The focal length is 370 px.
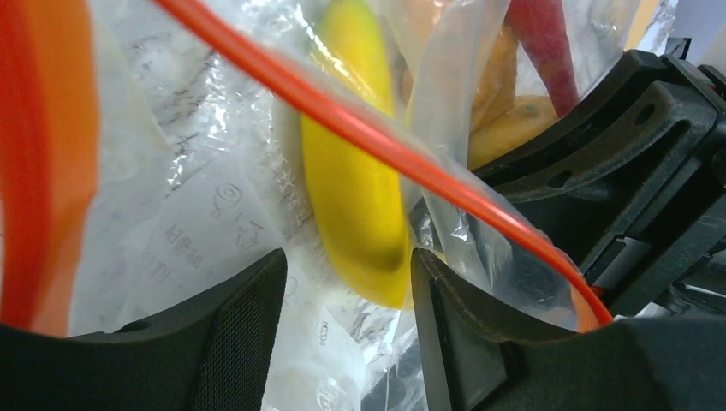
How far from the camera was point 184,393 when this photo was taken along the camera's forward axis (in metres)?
0.06

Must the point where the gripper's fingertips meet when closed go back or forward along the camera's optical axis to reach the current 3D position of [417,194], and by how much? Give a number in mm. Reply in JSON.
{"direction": "forward", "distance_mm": 27}

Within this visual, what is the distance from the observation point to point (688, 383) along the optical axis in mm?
31

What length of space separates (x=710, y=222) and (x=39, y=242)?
0.634 feet

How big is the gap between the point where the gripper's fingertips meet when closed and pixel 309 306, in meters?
0.05

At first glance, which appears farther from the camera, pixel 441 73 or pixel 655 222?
pixel 441 73

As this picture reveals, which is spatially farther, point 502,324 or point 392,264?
point 392,264

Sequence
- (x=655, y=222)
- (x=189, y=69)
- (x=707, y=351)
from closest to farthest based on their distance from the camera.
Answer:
(x=707, y=351) → (x=189, y=69) → (x=655, y=222)

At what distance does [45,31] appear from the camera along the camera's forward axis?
83 millimetres

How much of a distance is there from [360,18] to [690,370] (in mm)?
127

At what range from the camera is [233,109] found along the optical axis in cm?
12.1

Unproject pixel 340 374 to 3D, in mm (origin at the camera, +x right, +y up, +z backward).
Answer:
(-16, -100, -225)

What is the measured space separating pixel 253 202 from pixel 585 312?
14.4cm

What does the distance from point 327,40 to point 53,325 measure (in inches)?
4.82

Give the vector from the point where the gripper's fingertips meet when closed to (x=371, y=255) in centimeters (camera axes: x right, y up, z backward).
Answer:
(0.9, 0.0, -0.1)

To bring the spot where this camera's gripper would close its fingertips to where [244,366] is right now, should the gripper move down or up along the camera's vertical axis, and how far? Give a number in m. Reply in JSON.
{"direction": "down", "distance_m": 0.022}

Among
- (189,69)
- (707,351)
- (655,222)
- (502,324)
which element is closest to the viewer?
(707,351)

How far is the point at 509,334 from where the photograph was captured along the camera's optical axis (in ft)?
0.21

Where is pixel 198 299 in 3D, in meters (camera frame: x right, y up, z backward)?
(-0.042, -0.022, -0.092)

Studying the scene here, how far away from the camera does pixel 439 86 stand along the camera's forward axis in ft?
0.55

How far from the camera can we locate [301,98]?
0.418ft

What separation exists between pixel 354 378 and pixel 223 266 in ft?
0.45

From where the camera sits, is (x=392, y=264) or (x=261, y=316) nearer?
(x=261, y=316)

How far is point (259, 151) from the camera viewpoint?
13.3 centimetres

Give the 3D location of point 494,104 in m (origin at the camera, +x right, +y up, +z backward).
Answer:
(0.064, 0.053, -0.187)

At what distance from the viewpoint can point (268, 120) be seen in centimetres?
13.0

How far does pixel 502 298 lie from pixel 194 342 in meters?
0.15
